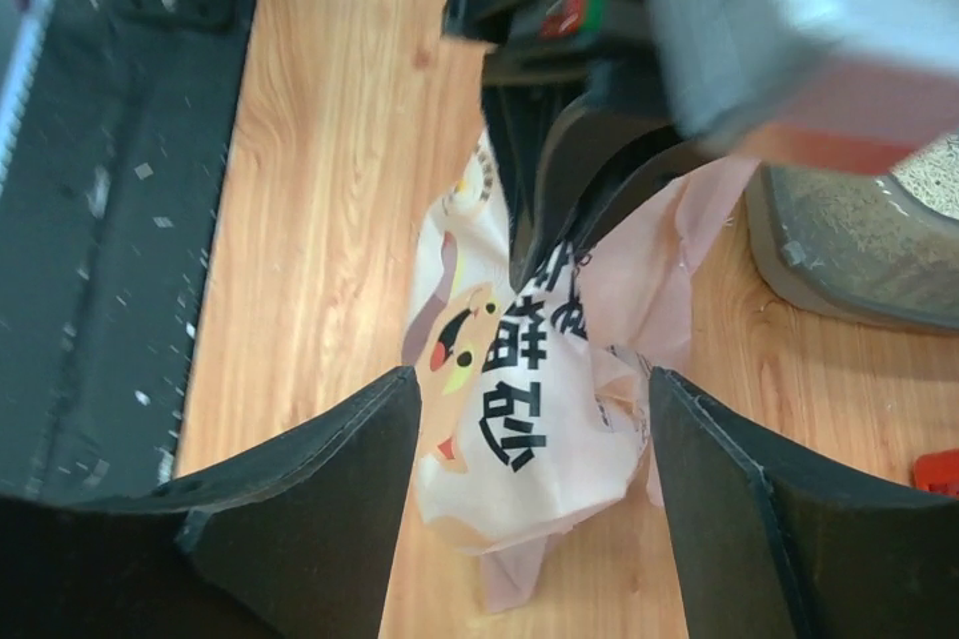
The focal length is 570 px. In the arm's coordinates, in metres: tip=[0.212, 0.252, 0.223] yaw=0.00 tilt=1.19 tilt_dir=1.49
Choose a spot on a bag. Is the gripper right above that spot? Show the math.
Bag: at (530, 360)
Where the gripper would land: (496, 403)
Gap right in the picture ≈ 0.011 m
Gap up in the picture ≈ 0.014 m
Picture right, in the arm's axes = (cos(yaw), sin(yaw)) = (cos(0.00), sin(0.00)) = (1.000, 0.000)
Picture up, in the arm's axes = (-sin(yaw), cos(yaw)) = (0.000, 1.000)
Move = gap right × picture right + gap up × picture up = 0.011 × (1.000, 0.000) + 0.014 × (0.000, 1.000) = (0.011, 0.014) m
Target = tip + move = (0.212, 0.252) + (0.011, 0.014) = (0.223, 0.266) m
Distance to move = √(0.011² + 0.014²) = 0.018 m
Lined up (within 0.02 m)? 0.018 < 0.02, so yes
